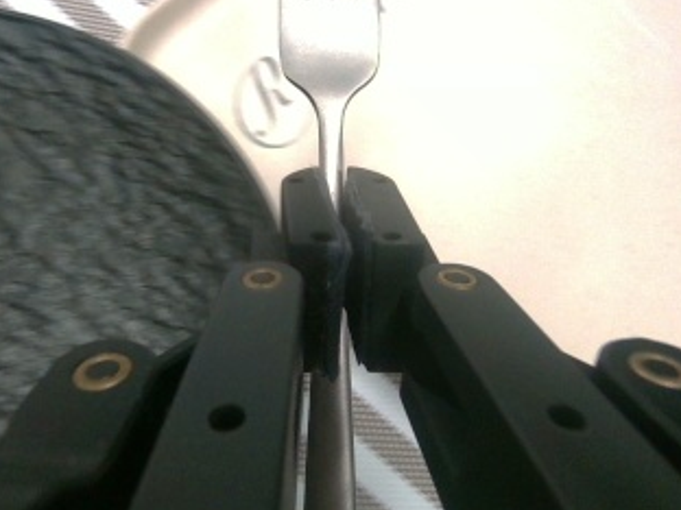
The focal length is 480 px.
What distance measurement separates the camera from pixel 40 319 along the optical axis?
138 millimetres

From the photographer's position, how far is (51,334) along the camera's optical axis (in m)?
0.138

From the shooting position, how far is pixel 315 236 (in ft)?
0.292

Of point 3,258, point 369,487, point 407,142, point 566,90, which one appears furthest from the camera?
point 566,90

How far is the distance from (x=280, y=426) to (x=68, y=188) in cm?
12.7

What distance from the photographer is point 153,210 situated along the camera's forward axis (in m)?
0.147

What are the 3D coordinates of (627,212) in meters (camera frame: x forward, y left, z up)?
(0.208, -0.119, 0.018)

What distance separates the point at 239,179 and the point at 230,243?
0.066ft

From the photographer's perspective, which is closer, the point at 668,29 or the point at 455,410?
the point at 455,410

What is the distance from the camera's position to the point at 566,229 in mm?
199

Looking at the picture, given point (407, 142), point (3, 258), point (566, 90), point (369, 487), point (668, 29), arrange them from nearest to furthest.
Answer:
point (3, 258), point (369, 487), point (407, 142), point (566, 90), point (668, 29)

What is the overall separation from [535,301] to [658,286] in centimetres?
5.7

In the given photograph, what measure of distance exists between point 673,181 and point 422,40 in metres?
0.125

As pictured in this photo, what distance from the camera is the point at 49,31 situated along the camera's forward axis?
14.1cm

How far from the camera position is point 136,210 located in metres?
0.146

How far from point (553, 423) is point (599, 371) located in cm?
1.6

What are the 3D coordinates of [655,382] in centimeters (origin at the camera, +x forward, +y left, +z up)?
(6.4, -4.0, -1.6)

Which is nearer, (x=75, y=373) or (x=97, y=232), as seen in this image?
(x=75, y=373)

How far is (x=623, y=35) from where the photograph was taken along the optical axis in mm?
225

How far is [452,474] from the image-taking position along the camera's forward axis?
0.071m

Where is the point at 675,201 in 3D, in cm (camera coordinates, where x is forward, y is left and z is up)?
(21.5, -14.3, 2.3)

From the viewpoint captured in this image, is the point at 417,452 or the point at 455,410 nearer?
the point at 455,410

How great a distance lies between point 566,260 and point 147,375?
178 millimetres
